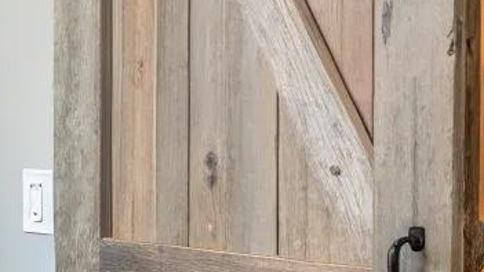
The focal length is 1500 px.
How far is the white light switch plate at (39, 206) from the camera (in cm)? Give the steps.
Edges: (37, 169), (38, 235)
Physical span ≈ 12.1 cm
Span in pixels = √((38 − 37)² + (235 − 169)²) = 66 px
Distance = focal length × physical span / span in pixels = 1500 × 12.1 / 66 = 275.0 cm
